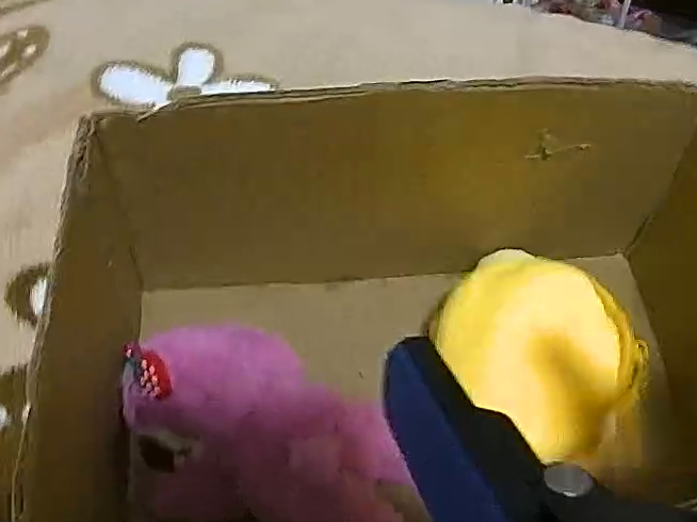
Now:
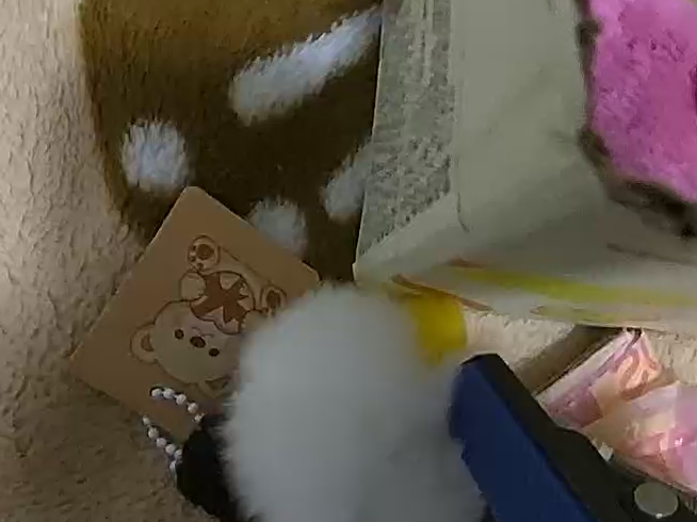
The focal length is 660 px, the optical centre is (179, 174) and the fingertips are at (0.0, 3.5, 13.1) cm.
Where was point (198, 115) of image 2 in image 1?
[8, 512]
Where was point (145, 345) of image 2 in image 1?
out of view
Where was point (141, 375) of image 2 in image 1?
out of view
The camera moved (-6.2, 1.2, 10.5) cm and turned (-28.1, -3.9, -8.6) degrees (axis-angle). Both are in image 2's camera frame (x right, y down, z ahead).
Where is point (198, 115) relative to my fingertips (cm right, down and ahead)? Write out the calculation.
Match in image 1: (8, 512)
Lens distortion: too large to triangulate
Depth: about 15.4 cm
Right of the camera = (x - centre x) * depth / focal length = (198 - 179) * 15.4 / 660 = 0.4 cm
Down from the camera = (y - centre y) * depth / focal length = (115 - 174) * 15.4 / 660 = -1.4 cm
Offset = (right, down, depth) - fingertips = (0.4, -1.4, 15.4) - (0.0, 3.5, 13.1) = (0.4, -4.9, 2.3) cm
Between the fingers? no
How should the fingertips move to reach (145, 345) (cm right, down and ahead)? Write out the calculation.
Match in image 1: out of view, so can't triangulate
Depth: about 14.3 cm
Right of the camera = (x - centre x) * depth / focal length = (145 - 179) * 14.3 / 660 = -0.7 cm
Down from the camera = (y - centre y) * depth / focal length = (345 - 174) * 14.3 / 660 = 3.7 cm
Offset = (right, down, depth) - fingertips = (-0.7, 3.7, 14.3) - (0.0, 3.5, 13.1) = (-0.7, 0.2, 1.2) cm
Between the fingers? maybe
